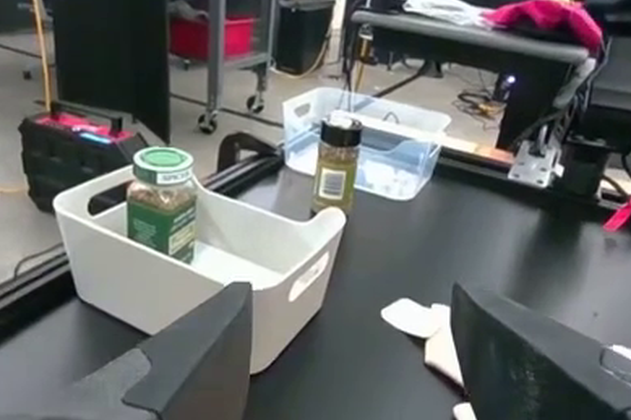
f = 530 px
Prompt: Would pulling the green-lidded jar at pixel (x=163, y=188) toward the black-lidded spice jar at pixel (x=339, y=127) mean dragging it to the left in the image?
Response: No.

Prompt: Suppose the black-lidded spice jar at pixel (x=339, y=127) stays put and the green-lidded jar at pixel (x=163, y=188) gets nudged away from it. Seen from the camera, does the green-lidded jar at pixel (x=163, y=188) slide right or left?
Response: Left.

